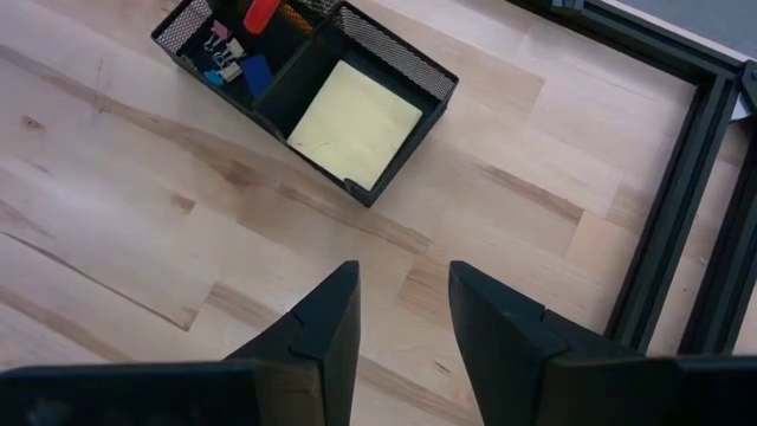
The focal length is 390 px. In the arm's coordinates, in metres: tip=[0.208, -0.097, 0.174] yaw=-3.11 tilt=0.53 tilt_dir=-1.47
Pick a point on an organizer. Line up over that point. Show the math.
Organizer: pixel (319, 34)
Where the gripper would land: (400, 277)
Error right in the picture: about -0.058 m
Error up in the picture: about 0.171 m
Picture right, in the arm's axes = (cos(yaw), sin(yaw)) = (cos(-3.11), sin(-3.11)) = (-1.000, -0.032)
Picture up, in the arm's axes = (-sin(yaw), cos(yaw)) = (0.032, -1.000)
Move = error right * picture right + error up * picture up = -0.058 * (-1.000, -0.032) + 0.171 * (0.032, -1.000) = (0.063, -0.169) m
Goal = tip + move = (0.208, -0.097) + (0.063, -0.169) = (0.271, -0.266) m
Distance to move = sqrt(0.063^2 + (-0.169)^2) = 0.180 m
Lined up before moving (within 0.02 m)? 0.180 >= 0.02, so no
